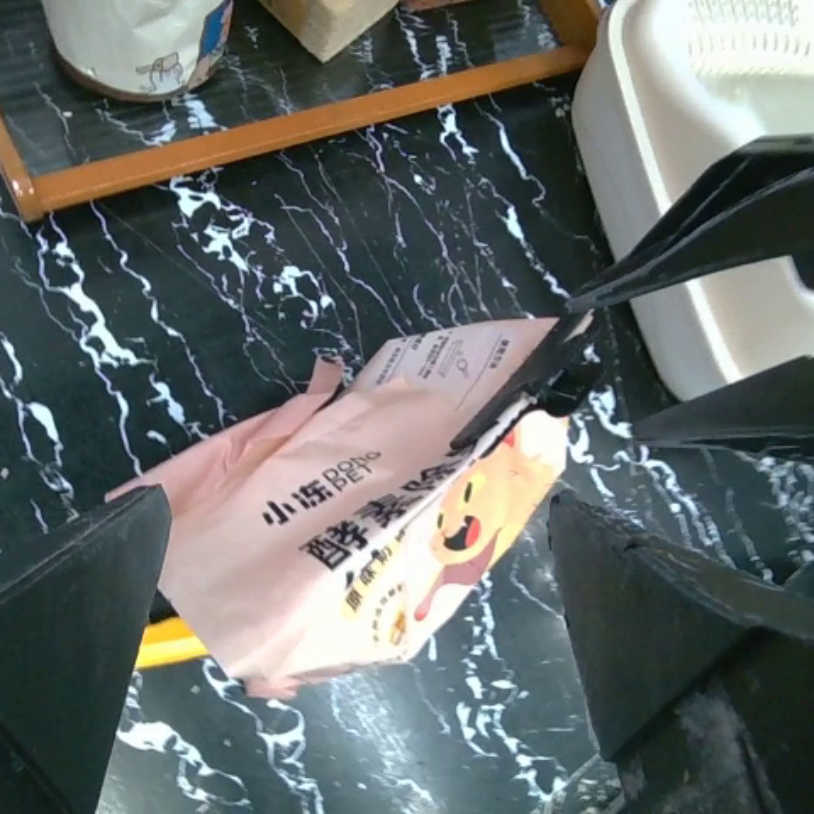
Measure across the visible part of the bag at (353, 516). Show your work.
Physical size ≈ 16.6 cm
Opposite edges: (188, 623), (532, 402)
Size in pixels = √((532 - 188)² + (623 - 402)²) = 409 px
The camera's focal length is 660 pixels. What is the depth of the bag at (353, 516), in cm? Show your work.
Distance = focal length × physical size / size in pixels = 660 × 16.6 / 409 = 26.8 cm
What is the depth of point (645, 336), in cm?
52.7
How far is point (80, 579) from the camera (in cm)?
10.3
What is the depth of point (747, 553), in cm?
52.2
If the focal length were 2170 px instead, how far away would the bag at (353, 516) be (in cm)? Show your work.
Distance = focal length × physical size / size in pixels = 2170 × 16.6 / 409 = 88.1 cm
